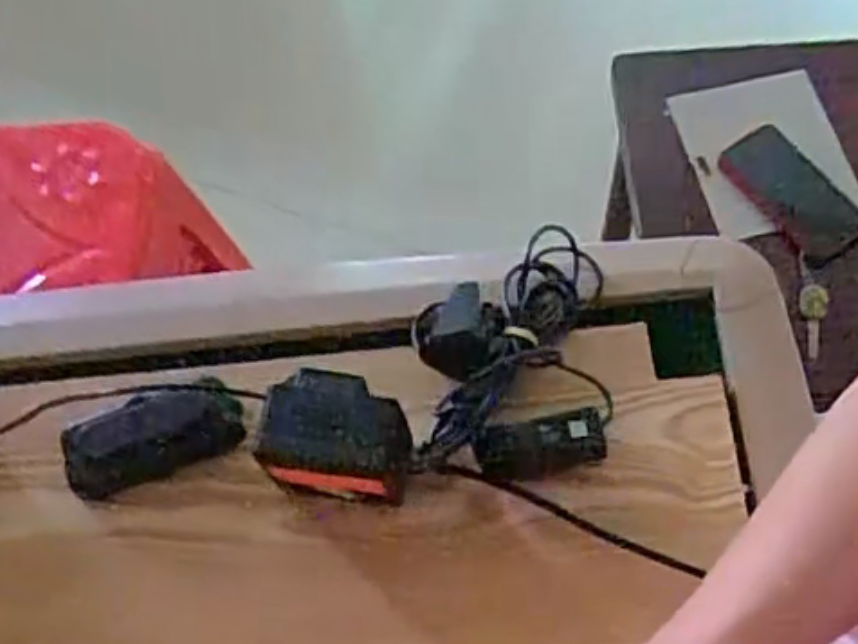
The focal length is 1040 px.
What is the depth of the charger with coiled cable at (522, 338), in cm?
65.7
